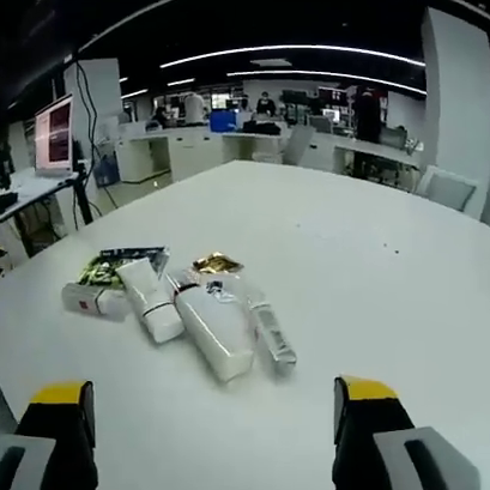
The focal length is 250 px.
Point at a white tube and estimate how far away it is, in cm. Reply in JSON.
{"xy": [147, 295], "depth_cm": 32.8}
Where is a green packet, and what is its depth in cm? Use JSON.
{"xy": [100, 273], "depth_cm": 42.2}
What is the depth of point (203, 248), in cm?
47.5
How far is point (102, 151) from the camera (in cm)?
356.0
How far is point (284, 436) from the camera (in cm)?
19.2
